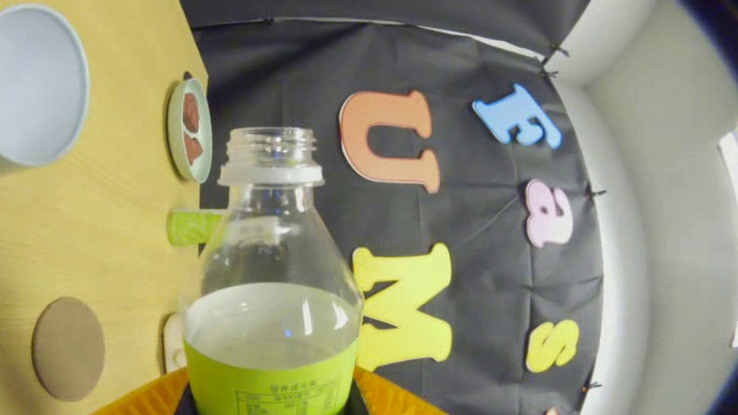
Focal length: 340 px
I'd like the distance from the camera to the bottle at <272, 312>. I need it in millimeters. 93
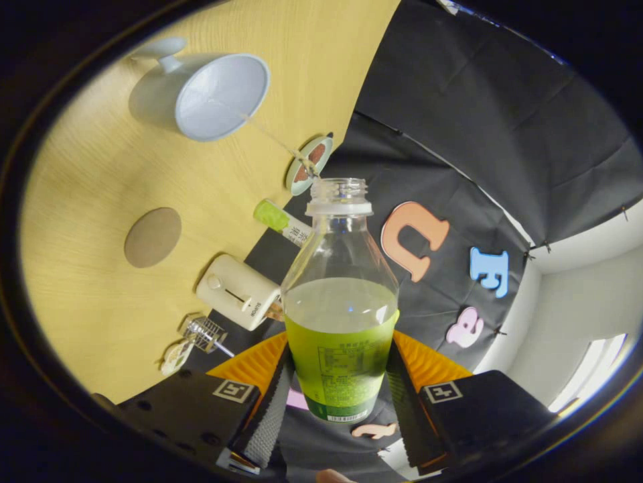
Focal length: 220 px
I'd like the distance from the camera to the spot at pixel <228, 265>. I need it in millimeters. 468
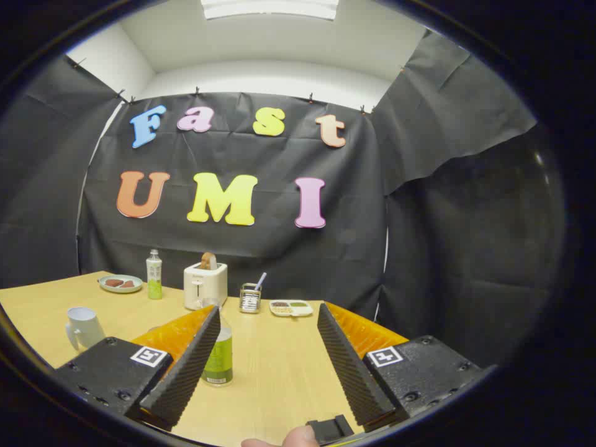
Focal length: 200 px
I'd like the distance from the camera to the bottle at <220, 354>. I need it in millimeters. 212
